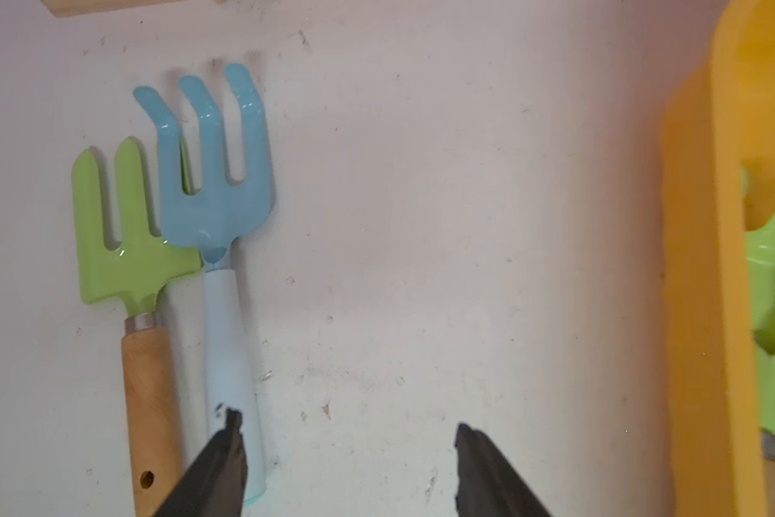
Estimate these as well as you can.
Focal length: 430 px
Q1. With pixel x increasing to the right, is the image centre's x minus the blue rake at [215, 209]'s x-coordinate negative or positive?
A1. positive

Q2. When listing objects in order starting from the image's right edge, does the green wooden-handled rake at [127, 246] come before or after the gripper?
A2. after

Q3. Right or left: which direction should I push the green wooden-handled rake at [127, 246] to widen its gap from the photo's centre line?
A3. left

